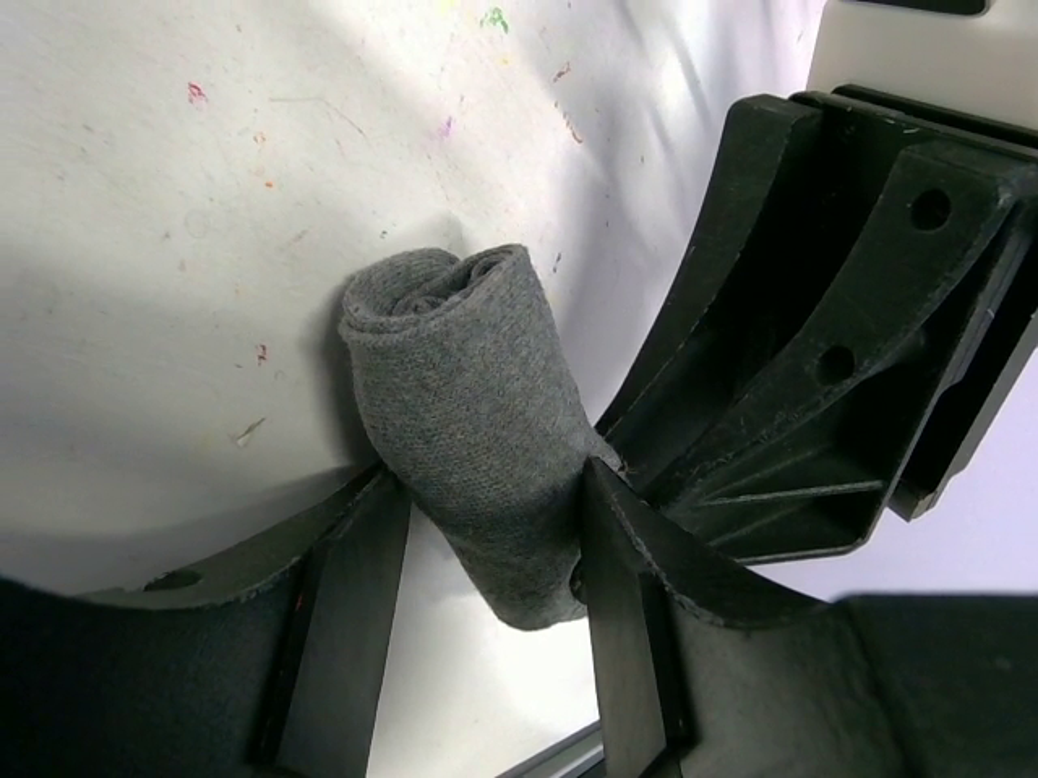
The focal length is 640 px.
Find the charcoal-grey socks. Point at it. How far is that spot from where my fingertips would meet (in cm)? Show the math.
Where the fingertips would meet: pixel (491, 468), depth ≈ 14.9 cm
Charcoal-grey socks: pixel (467, 407), depth ≈ 11.7 cm
Ahead = object depth - fingertip depth = 11.7 - 14.9 = -3.2 cm
Right of the fingertips ≈ -0.3 cm
Down from the fingertips ≈ -1.5 cm
Straight-line distance = sqrt(ahead^2 + right^2 + down^2) = sqrt((-3.2)^2 + (-0.3)^2 + (-1.5)^2) = 3.5 cm
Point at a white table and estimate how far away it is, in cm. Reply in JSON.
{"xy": [148, 243], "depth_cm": 9.3}
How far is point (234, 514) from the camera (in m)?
0.117
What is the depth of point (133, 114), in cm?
8.8
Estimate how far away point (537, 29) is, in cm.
15.9
